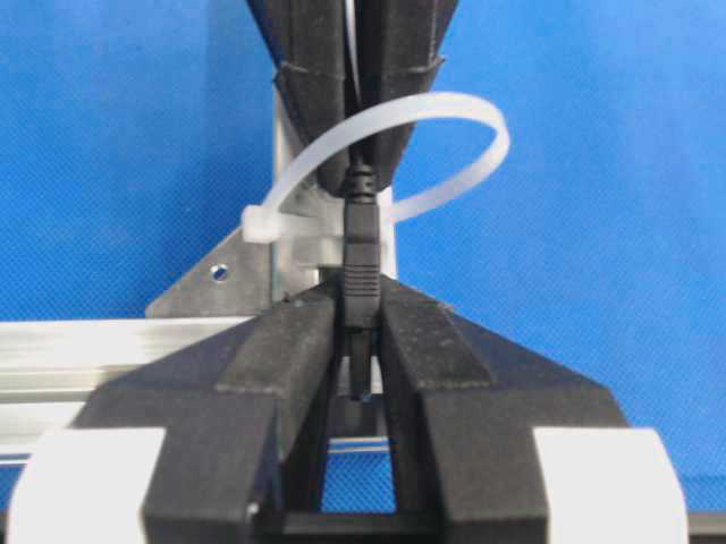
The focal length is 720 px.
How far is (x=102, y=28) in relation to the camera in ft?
0.720

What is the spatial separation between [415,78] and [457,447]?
0.280ft

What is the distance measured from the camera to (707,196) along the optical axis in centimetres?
21.3

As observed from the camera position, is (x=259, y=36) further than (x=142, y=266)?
Yes

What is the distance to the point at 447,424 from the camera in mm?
71

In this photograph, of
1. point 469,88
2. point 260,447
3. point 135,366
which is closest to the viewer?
point 260,447

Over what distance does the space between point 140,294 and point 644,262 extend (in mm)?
140

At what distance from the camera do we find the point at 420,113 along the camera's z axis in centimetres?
12.3

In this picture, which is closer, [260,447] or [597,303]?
[260,447]

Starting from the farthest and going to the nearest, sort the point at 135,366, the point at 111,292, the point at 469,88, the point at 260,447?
the point at 469,88 > the point at 111,292 > the point at 135,366 > the point at 260,447

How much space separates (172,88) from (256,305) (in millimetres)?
83

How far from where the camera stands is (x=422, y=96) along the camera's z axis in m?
0.122

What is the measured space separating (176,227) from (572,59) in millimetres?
132

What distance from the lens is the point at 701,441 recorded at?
0.614 ft

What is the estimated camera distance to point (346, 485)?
7.02 inches

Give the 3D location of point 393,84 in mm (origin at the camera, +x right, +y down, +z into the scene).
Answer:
(8, -34, 136)

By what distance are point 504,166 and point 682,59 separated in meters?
0.073

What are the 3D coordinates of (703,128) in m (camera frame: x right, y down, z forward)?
(0.109, -0.043, 0.221)

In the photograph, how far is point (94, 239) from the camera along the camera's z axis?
0.197 m

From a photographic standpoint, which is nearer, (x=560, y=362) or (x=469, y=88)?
(x=560, y=362)

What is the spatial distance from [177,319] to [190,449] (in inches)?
3.93

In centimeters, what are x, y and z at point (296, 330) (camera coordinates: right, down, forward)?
(-0.8, 0.9, 10.6)

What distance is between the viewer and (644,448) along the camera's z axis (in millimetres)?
67
